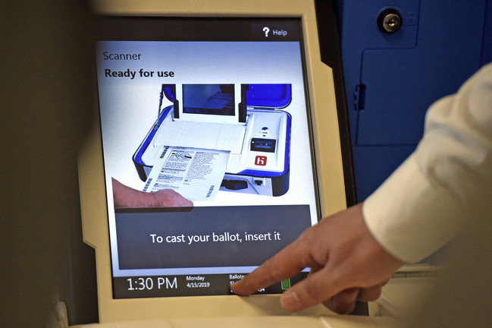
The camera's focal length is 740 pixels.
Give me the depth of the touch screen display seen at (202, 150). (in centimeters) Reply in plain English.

In camera coordinates, the touch screen display seen at (202, 150) has a depth of 69.4 cm.

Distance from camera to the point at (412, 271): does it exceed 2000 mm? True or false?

False

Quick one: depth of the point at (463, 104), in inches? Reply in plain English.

The point at (463, 104) sits 19.6 in from the camera.

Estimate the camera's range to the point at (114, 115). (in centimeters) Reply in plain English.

The camera sees the point at (114, 115) at a depth of 68.3 cm.

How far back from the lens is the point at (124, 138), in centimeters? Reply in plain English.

Along the camera's viewing axis, the point at (124, 138) is 68.0 cm out.

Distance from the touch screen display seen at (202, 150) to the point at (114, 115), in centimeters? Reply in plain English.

The touch screen display seen at (202, 150) lies at a distance from the point at (114, 115) of about 8.8 cm.

